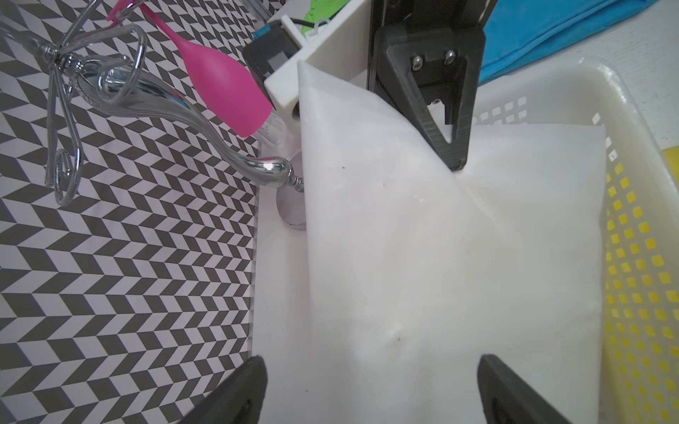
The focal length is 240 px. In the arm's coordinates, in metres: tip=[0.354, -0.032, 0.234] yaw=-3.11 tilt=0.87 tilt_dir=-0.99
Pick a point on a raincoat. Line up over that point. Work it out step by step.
Raincoat: at (423, 238)
Going straight down, the gripper lands at: (454, 305)
Offset right in the picture ≈ 0.022 m, ignoring height (the point only appears left of the landing spot because of the viewpoint)
Offset up in the picture ≈ 0.047 m
Picture right, in the arm's axes = (cos(yaw), sin(yaw)) = (cos(-3.11), sin(-3.11)) = (-1.000, -0.032)
Picture up, in the arm's axes = (-sin(yaw), cos(yaw)) = (0.032, -1.000)
Move = offset right · picture right + offset up · picture up = 0.022 · (-1.000, -0.032) + 0.047 · (0.032, -1.000) = (-0.020, -0.048) m
New position = tip + move = (0.354, -0.032) + (-0.020, -0.048) = (0.334, -0.080) m
Length of the move = √((-0.020)² + (-0.048)²) = 0.052 m
Lined up before moving (within 0.02 m)? 0.052 ≥ 0.02, so no
